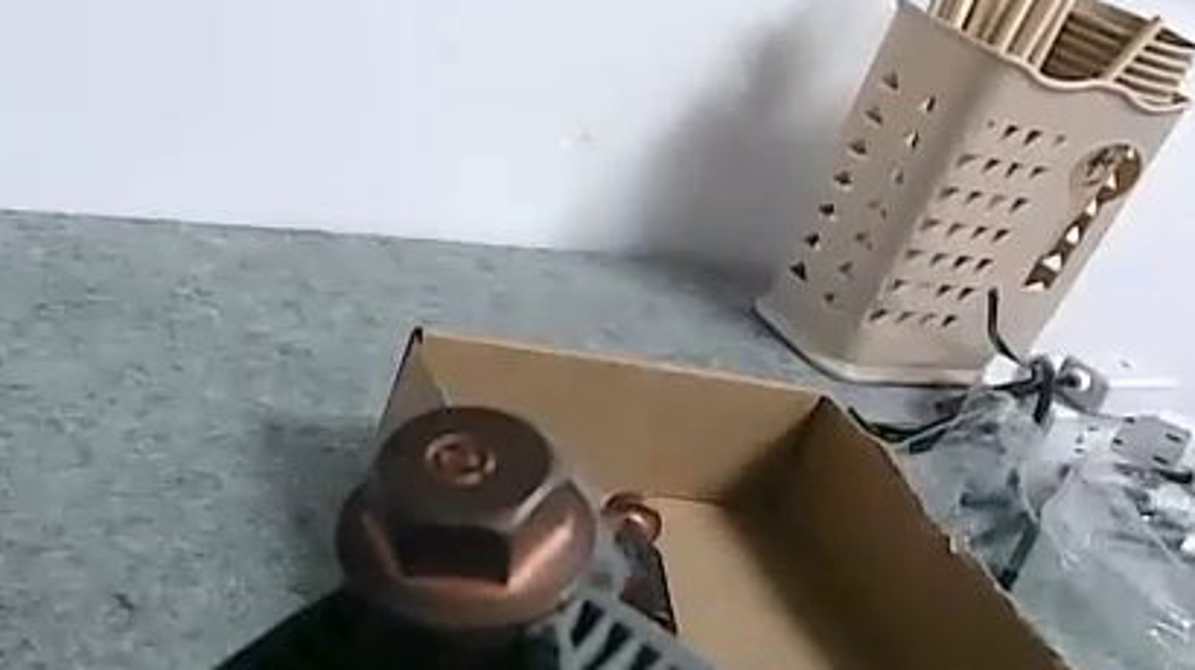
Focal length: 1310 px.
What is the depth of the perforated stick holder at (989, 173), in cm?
60.0
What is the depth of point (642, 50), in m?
0.590
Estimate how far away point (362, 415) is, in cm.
43.1
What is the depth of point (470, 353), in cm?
38.8
